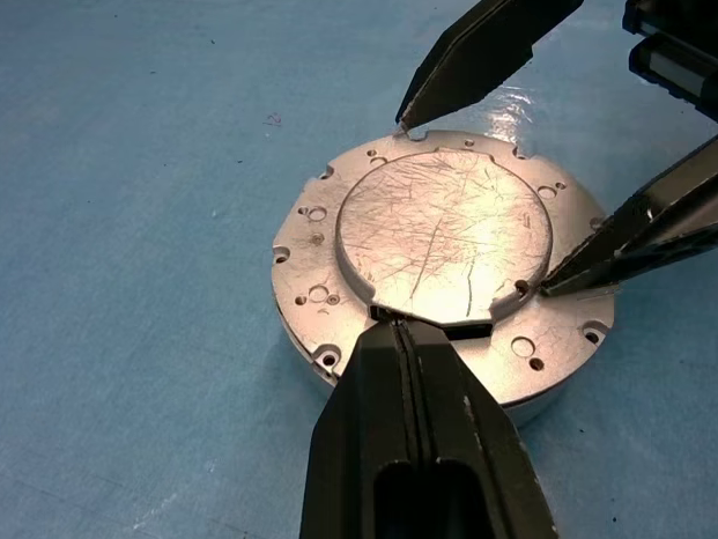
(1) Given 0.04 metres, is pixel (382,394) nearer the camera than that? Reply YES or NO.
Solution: NO
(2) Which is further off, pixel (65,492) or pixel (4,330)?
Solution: Pixel (4,330)
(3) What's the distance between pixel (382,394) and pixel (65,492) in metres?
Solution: About 0.114 metres
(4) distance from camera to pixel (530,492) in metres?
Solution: About 0.057 metres
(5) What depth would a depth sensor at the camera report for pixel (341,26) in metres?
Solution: About 0.254 metres
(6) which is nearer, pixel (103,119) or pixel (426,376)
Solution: Pixel (426,376)
